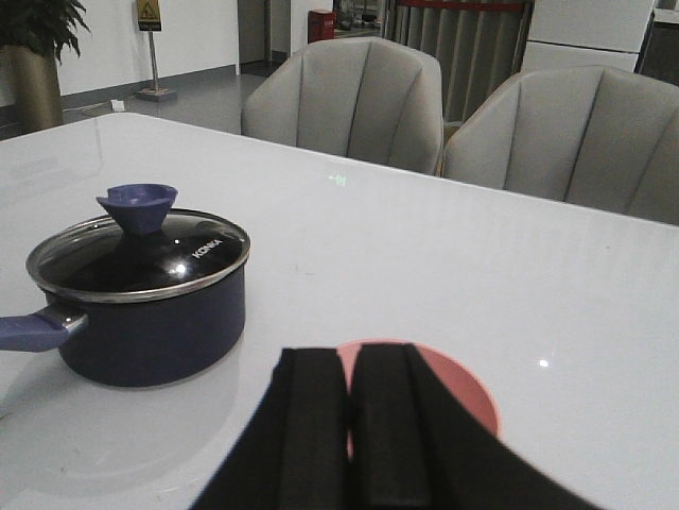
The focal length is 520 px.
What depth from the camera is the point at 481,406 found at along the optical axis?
1.219 ft

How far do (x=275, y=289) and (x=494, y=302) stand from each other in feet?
0.781

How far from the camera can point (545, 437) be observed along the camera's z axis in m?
0.405

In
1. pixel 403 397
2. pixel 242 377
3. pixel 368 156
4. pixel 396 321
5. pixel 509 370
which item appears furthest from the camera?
pixel 368 156

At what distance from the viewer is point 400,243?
26.60 inches

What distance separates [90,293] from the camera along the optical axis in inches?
14.57

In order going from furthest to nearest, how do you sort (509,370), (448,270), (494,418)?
(448,270) → (509,370) → (494,418)

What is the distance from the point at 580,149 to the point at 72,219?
937 millimetres

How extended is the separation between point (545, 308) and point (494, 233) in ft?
0.585

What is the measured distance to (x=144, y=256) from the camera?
1.318 ft

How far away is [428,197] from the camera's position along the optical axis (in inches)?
32.23

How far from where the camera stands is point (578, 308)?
1.858 feet

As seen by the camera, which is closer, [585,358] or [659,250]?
[585,358]

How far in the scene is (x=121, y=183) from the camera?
802mm

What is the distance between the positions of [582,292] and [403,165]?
2.022ft

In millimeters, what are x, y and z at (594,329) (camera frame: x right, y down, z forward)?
(261, 88, 533)

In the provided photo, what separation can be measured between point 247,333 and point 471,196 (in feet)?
1.577

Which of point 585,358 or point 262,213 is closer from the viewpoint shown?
point 585,358

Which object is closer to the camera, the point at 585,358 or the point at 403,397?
the point at 403,397

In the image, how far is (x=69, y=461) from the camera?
0.361 meters

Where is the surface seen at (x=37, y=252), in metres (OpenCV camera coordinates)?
(-0.241, 0.008, 0.425)

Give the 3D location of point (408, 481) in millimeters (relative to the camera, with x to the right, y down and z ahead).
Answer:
(10, 34, 75)

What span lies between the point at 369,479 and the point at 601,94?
115.4 centimetres
